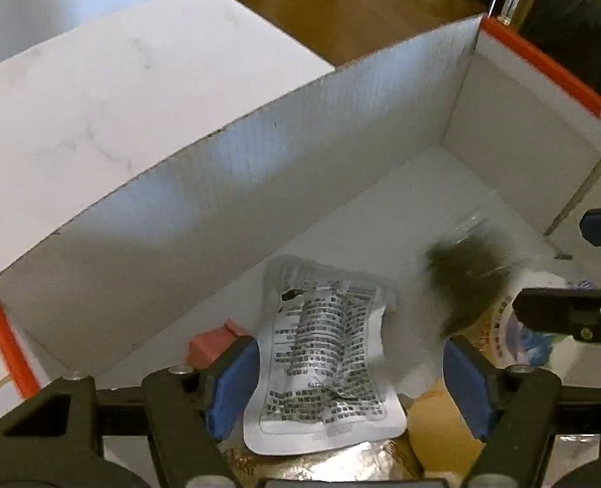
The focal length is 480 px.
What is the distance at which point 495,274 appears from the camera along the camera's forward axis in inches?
10.72

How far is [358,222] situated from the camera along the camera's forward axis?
287 millimetres

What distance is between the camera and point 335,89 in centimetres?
20.6

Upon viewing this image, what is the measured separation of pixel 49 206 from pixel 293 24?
158.5 centimetres

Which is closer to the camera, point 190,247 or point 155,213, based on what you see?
point 155,213

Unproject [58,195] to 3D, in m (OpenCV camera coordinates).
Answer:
(-0.162, -0.031, 0.292)

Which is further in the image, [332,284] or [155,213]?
[332,284]

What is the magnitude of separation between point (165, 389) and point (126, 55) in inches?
13.86

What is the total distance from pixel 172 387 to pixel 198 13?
1.298 ft

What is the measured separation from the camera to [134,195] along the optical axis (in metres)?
0.167

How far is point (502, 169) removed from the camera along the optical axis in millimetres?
287

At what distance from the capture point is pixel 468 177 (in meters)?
0.309

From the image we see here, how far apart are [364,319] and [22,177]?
10.03 inches

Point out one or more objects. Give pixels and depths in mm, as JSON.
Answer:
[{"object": "silver pouch", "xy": [322, 369], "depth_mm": 209}, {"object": "box", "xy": [229, 169], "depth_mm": 196}]

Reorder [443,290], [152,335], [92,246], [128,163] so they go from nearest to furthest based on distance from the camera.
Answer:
[92,246] < [152,335] < [443,290] < [128,163]

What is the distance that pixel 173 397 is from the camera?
0.305 feet

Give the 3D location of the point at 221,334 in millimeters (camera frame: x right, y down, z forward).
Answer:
(-39, 44, 231)

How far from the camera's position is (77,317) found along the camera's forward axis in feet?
0.612
